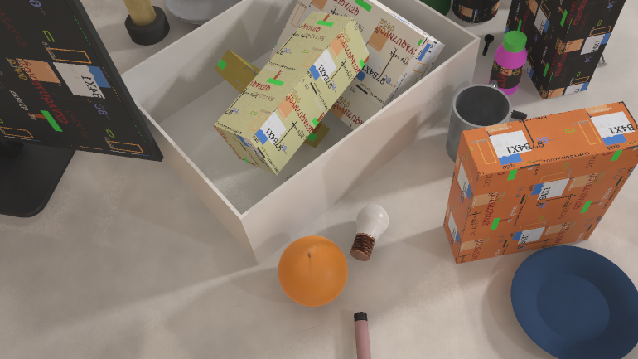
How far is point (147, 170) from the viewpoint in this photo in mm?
840

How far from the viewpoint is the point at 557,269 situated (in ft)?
2.28

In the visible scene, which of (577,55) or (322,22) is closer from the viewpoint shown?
(322,22)

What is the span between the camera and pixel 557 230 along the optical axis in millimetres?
683

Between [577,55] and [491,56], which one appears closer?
[577,55]

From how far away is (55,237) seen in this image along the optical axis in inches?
31.11

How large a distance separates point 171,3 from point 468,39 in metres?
0.53

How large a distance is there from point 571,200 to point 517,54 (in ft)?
0.85

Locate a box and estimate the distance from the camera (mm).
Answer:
(294, 91), 671 mm

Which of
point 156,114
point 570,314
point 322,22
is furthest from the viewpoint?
point 156,114

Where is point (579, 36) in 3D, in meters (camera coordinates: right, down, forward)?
(0.340, -0.186, 0.751)

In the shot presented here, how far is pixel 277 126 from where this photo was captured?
668 millimetres

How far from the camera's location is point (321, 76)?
696mm

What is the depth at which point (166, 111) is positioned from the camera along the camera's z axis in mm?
879

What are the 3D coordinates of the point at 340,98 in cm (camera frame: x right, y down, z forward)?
(3.1, -11.4, 80.0)

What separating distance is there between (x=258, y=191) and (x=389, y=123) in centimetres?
20.5

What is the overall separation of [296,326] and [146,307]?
19.3 cm

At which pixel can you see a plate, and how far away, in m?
[577, 305], 0.674 m

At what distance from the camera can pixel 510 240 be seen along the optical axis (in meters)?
0.69
